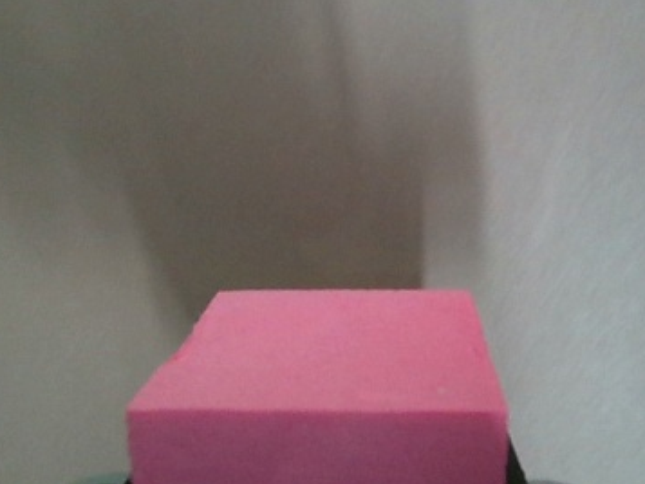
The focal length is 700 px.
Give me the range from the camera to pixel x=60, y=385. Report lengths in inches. ~8.7 inches
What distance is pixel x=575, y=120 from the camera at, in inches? ~6.9 inches
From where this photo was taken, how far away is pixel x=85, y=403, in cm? ~22.2 centimeters
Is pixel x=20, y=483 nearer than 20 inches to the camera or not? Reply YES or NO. YES
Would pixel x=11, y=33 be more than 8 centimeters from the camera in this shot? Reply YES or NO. YES
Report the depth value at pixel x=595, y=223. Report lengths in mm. ~183 millimeters
